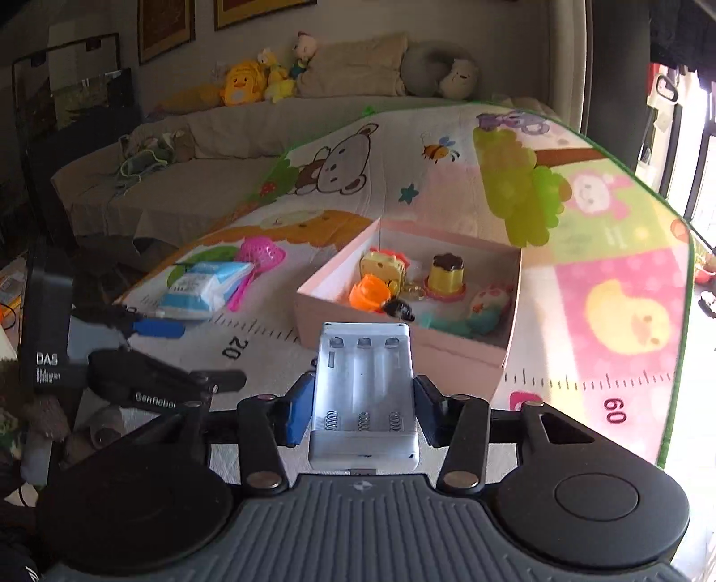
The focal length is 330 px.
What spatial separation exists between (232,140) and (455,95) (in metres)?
1.058

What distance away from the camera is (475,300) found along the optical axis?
357 mm

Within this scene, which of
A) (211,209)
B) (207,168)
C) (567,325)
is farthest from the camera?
(207,168)

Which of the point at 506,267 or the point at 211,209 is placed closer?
the point at 506,267

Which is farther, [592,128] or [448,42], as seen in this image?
[448,42]

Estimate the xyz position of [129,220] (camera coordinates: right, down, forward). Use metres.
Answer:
(-0.968, -0.337, 1.111)

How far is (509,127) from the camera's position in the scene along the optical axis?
20.80 inches

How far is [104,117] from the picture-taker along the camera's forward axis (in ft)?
5.075

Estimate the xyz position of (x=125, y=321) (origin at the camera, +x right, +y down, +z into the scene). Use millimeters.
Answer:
(-215, 18, 246)

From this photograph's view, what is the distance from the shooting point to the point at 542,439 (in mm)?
66

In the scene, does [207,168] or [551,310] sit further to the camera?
[207,168]

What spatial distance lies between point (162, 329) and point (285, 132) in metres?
1.284

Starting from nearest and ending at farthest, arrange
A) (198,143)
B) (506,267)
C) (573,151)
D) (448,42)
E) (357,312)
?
(357,312) < (506,267) < (573,151) < (448,42) < (198,143)

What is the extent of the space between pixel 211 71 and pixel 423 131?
1633 mm

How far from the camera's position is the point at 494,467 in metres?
0.225

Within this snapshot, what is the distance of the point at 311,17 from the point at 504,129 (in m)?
1.282

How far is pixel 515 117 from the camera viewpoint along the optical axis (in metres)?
0.543

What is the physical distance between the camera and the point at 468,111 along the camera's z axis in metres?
0.633

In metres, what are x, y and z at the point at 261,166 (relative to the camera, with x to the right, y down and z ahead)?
(-0.417, -0.550, 1.240)

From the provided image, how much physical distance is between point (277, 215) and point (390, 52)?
97.0 cm

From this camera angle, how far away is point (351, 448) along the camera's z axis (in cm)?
11.2

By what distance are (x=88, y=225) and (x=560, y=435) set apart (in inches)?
80.94

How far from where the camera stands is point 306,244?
51.4 cm
